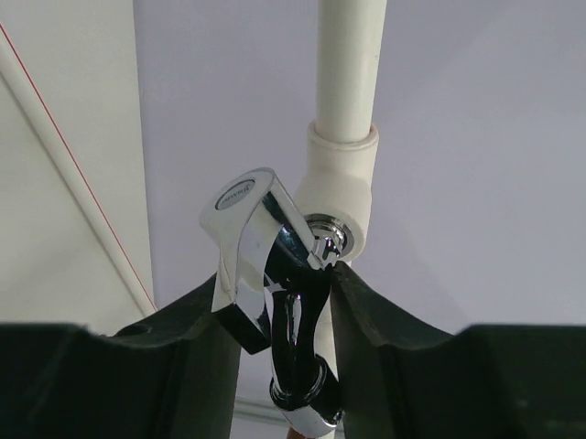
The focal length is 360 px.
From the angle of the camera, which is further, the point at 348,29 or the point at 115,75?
the point at 115,75

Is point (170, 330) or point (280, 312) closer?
point (170, 330)

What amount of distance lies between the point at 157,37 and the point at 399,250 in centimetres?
56.4

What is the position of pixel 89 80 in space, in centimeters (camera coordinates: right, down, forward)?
(-29.6, -20.0, 51.3)

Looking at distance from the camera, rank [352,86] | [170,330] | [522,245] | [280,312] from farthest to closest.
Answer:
1. [522,245]
2. [352,86]
3. [280,312]
4. [170,330]

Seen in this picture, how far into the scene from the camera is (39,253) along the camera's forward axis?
460 mm

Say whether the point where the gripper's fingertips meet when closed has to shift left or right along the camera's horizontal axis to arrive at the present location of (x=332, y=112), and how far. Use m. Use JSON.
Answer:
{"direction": "right", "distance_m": 0.019}

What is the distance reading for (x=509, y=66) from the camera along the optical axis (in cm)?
54.0

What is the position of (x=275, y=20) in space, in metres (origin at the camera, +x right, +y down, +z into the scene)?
(-0.031, -0.319, 0.571)

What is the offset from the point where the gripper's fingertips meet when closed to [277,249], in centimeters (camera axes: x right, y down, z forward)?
(-0.2, -0.8, -3.5)

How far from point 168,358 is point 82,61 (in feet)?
1.883

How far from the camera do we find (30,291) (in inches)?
17.79

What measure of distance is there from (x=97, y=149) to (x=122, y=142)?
0.061 meters

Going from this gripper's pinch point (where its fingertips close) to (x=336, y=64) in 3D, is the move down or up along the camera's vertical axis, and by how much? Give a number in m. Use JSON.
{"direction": "up", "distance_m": 0.078}

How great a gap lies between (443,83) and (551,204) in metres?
0.272

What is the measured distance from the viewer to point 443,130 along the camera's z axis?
1.913ft

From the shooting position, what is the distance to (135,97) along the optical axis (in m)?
0.627

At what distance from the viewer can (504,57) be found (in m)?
0.538

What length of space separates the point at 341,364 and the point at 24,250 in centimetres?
47.7

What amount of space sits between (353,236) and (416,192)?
50.2 centimetres

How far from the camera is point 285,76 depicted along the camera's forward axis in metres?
0.594

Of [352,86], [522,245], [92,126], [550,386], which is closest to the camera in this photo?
[550,386]

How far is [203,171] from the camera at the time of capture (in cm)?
66.8

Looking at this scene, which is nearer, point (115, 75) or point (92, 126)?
point (92, 126)

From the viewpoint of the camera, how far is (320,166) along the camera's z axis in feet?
0.547

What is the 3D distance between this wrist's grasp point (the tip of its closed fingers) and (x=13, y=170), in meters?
0.423

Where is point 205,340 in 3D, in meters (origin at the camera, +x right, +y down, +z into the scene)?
(-0.020, 0.027, 0.080)
